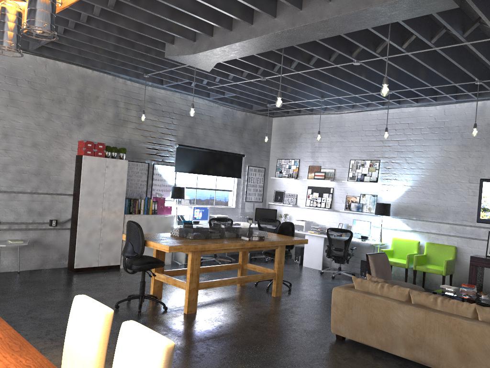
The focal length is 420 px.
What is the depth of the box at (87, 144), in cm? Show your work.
Edges: (78, 144), (94, 145)
True span ≈ 29.9 cm
Span in pixels = sqrt((94 - 78)^2 + (145 - 144)^2) = 16 px
Depth = focal length * true span / span in pixels = 420 * 29.9 / 16 = 784.9 cm
